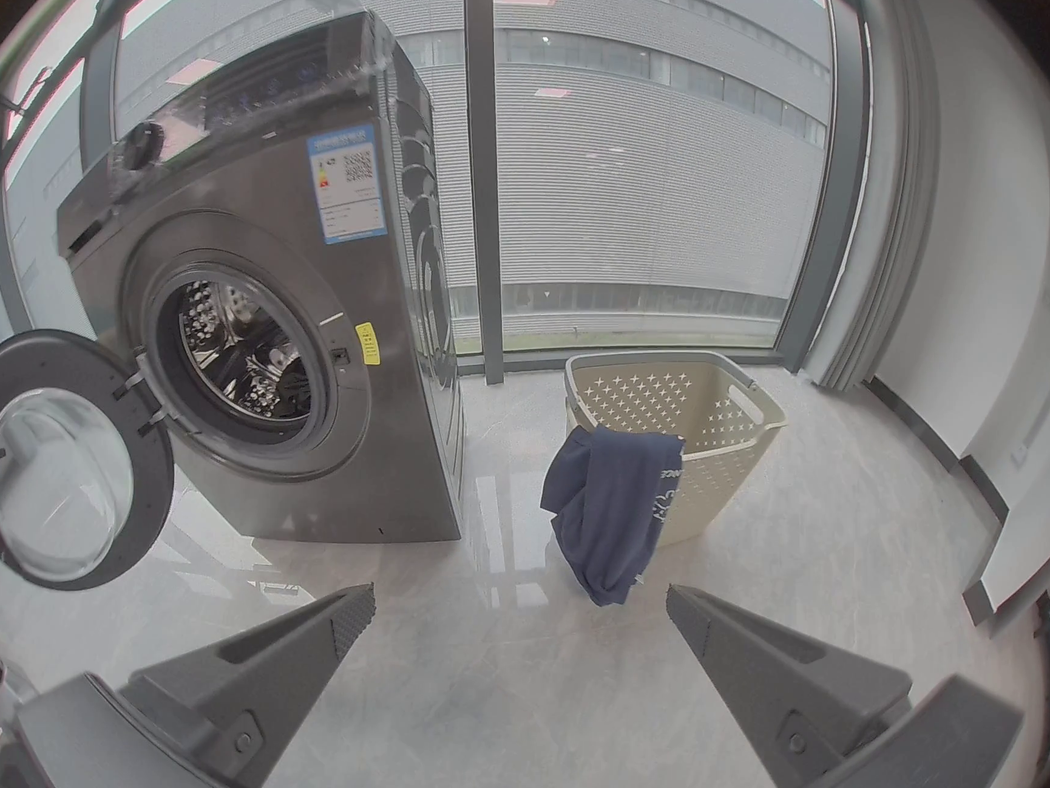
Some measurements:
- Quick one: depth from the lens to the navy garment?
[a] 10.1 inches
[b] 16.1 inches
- [b]
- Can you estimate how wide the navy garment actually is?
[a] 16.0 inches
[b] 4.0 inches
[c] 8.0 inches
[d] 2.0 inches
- [c]
